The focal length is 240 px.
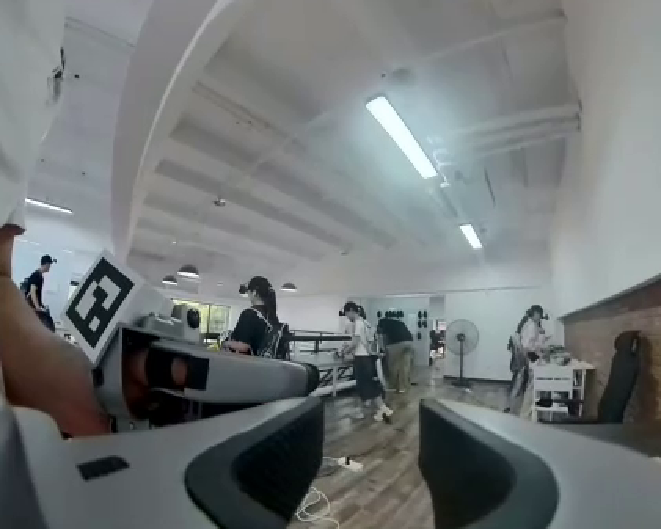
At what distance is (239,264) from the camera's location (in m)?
5.963

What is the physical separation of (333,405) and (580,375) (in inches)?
127.51

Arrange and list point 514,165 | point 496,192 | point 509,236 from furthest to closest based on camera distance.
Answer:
1. point 509,236
2. point 496,192
3. point 514,165

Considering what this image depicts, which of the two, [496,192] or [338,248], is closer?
[496,192]

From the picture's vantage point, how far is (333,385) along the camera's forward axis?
361.3 cm

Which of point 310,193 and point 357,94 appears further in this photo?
point 310,193

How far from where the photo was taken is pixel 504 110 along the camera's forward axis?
164.2 centimetres

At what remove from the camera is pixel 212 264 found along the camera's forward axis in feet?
19.632

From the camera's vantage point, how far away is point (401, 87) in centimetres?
179.5

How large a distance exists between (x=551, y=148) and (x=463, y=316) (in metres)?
3.683

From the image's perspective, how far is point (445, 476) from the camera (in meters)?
0.071

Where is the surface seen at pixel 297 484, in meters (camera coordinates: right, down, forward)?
(-0.019, 0.096, 0.081)

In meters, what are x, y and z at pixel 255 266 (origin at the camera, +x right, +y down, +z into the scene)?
(-1.888, 0.025, 5.927)

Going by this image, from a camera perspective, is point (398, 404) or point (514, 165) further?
point (398, 404)

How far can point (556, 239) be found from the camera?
2795mm

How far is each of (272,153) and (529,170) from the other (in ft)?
10.698

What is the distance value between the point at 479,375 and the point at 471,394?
0.907 metres

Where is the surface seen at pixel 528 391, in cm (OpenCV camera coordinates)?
(238.6, 156.2, 204.1)

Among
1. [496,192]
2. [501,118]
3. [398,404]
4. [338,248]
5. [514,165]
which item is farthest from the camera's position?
[338,248]

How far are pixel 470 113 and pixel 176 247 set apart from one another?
6.697 m

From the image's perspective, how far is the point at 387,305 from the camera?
17.015 ft

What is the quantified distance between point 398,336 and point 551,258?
11.057 feet

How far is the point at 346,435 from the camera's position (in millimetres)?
2170
